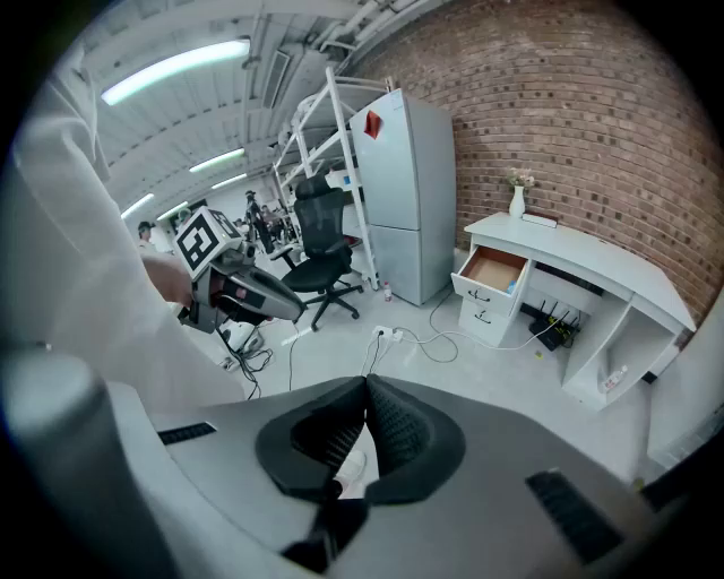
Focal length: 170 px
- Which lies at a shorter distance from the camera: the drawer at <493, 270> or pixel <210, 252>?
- Pixel <210, 252>
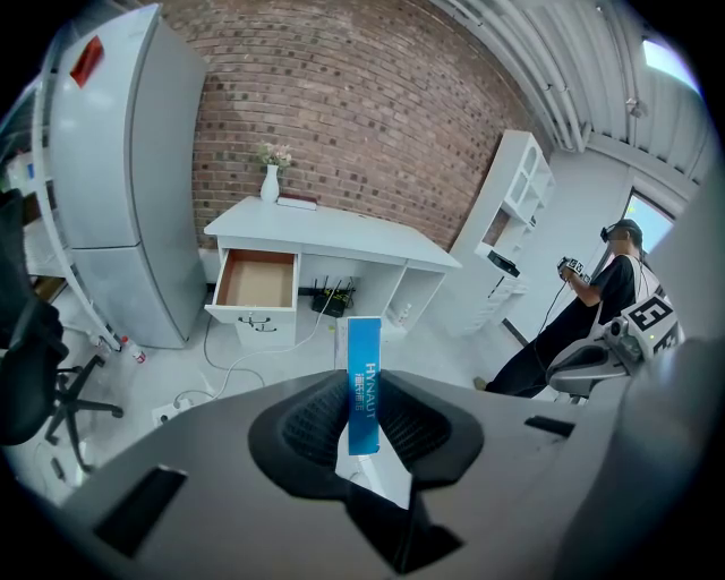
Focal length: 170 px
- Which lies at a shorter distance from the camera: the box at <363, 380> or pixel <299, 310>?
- The box at <363, 380>
